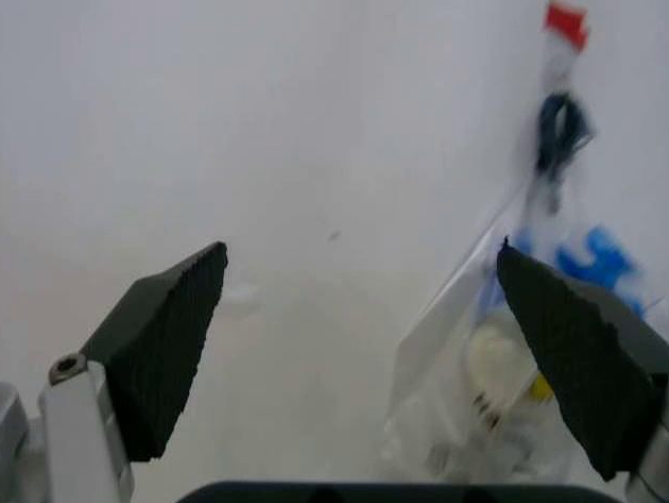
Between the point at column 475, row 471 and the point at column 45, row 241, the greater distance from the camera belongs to the point at column 475, row 471.
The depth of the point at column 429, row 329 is 406 mm.
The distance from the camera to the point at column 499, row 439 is 426 mm.
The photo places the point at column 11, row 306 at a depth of 341 mm.
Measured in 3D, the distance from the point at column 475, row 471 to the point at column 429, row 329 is 147 mm.
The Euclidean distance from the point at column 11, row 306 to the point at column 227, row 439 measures 242 mm.
